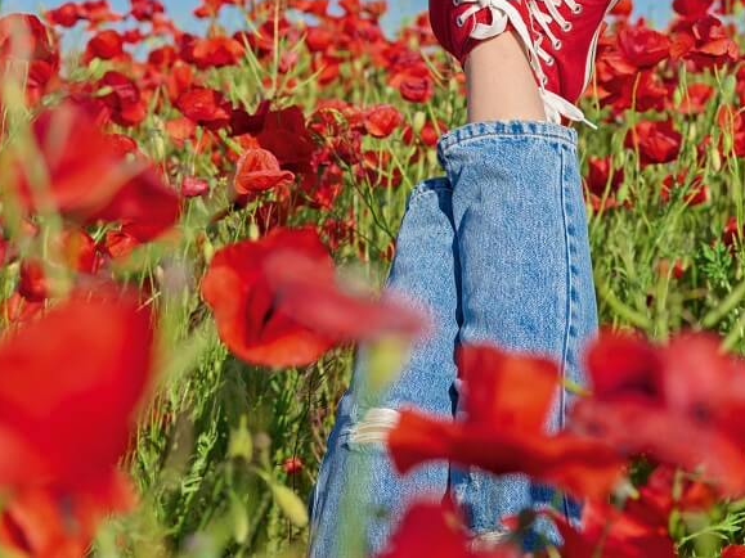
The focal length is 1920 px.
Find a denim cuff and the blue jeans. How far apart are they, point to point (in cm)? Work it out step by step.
Denim cuff: pixel (506, 131), depth ≈ 148.7 cm
Blue jeans: pixel (469, 295), depth ≈ 142.8 cm
Offset across the image ≈ 12.6 cm
Depth offset = 148.7 − 142.8 = 5.9 cm
Straight-line distance = √(offset across the image² + depth offset²) = √(12.6² + 5.9²) = 13.9 cm
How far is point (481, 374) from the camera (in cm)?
95.9
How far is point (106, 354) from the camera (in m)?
0.88
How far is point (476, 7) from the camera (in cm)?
173.5
